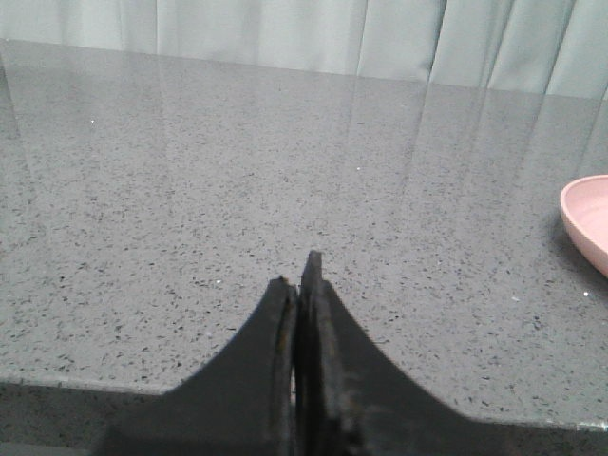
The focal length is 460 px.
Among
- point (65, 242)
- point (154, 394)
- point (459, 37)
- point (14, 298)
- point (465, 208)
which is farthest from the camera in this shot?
point (459, 37)

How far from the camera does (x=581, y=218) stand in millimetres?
328

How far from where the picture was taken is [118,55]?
707 millimetres

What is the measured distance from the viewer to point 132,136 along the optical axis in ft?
1.363

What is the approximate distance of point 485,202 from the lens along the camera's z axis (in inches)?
14.06

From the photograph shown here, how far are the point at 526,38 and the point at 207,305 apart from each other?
694 mm

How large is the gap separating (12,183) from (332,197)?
8.63 inches

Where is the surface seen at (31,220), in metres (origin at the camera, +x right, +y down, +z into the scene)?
(-0.161, 0.008, 0.278)

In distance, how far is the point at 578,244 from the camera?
0.275m

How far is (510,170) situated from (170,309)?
0.333m

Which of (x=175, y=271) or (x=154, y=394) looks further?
(x=175, y=271)

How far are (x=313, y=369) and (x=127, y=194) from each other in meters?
0.260

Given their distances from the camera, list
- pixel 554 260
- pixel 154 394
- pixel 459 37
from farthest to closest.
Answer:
pixel 459 37 > pixel 554 260 > pixel 154 394

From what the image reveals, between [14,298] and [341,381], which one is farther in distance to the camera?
[14,298]

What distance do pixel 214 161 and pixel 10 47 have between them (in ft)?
1.692

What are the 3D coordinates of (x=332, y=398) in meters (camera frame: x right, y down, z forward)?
(0.004, 0.028, 0.069)

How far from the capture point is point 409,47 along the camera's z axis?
72.2 cm

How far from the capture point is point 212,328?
8.30 inches

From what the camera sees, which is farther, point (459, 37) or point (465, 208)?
point (459, 37)

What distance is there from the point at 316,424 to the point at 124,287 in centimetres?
18.0

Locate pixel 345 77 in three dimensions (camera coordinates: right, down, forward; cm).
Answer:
(6.2, -19.9, 71.8)

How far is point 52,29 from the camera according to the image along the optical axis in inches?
28.79

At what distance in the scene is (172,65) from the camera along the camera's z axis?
26.82 inches
